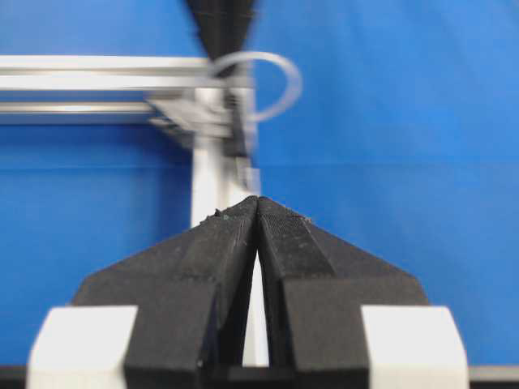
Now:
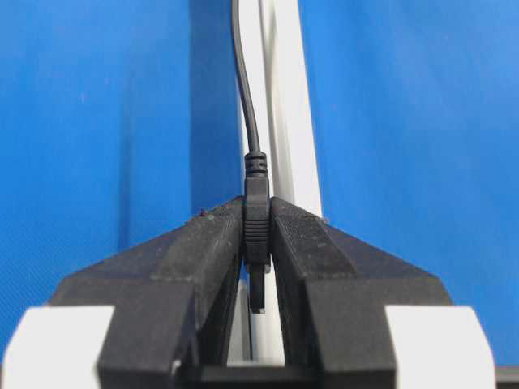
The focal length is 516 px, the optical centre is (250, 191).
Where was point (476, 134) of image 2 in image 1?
out of view
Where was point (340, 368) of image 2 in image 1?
on the gripper
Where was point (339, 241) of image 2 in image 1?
on the gripper
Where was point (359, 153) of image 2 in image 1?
out of view
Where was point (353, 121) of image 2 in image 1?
out of view
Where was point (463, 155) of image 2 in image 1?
out of view
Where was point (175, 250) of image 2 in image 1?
on the gripper
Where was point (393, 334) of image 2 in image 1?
on the gripper
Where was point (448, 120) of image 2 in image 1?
out of view
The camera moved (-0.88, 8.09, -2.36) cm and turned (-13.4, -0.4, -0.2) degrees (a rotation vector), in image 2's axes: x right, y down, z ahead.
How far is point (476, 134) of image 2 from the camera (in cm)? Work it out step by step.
Match in image 1: out of view, so can't triangulate
Estimated depth ≈ 25.8 cm
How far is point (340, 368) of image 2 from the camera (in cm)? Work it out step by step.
Match in image 1: it moves with the camera, so can't triangulate
Estimated depth ≈ 6.0 cm
